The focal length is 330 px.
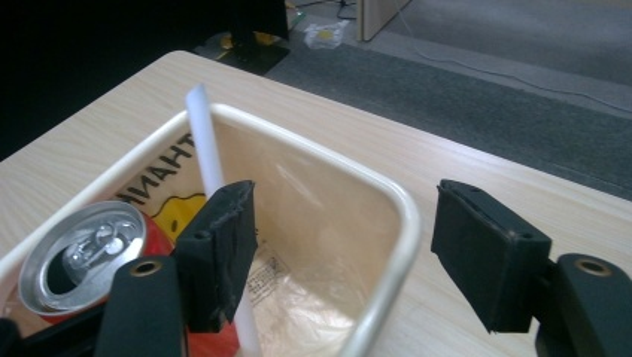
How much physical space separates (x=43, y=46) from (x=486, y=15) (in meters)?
1.892

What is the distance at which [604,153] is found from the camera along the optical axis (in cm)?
110.3

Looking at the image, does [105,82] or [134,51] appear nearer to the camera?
[105,82]

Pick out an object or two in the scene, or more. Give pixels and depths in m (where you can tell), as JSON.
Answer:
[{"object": "basket floor", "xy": [298, 296], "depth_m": 0.264}, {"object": "white plastic straw", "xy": [212, 185]}]

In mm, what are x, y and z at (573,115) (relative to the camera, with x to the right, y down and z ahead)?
(978, -240, 1220)

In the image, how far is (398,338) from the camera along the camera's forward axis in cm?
24.4

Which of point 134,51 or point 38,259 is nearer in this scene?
point 38,259

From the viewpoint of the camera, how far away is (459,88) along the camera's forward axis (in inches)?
53.78

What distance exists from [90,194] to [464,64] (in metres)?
1.602

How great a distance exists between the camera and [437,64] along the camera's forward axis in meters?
1.477

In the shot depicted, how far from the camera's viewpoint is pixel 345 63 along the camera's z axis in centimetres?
154.7

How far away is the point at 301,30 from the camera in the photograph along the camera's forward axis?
5.790 feet

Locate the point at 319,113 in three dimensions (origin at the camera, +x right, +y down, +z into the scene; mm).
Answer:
(5, -82, 410)

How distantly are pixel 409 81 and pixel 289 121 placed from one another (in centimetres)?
116.9

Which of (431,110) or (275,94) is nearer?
(275,94)

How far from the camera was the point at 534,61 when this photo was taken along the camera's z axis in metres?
1.427

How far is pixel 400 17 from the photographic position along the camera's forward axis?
1763 mm

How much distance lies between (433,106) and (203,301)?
1.381 m
